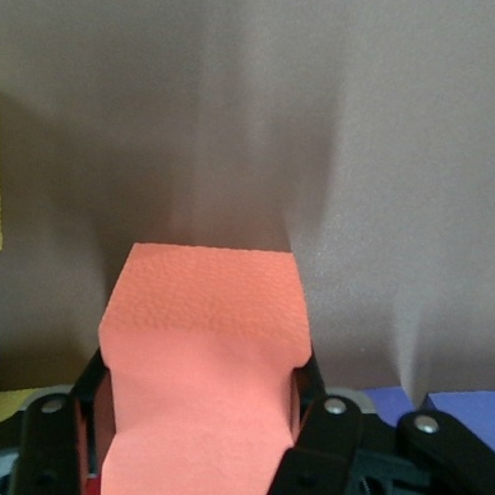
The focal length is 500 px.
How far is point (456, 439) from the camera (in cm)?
10.2
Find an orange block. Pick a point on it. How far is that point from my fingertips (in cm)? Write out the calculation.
Where the fingertips would meet: at (206, 381), depth ~ 16.4 cm
Orange block: at (206, 328), depth ~ 13.0 cm
Ahead = object depth - fingertip depth = 13.0 - 16.4 = -3.4 cm
Right of the fingertips ~ 0.2 cm
Down from the fingertips ~ -2.7 cm
Distance = sqrt(ahead**2 + right**2 + down**2) = sqrt((-3.4)**2 + 0.2**2 + (-2.7)**2) = 4.3 cm
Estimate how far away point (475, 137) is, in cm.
17.4
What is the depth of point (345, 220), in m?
0.182
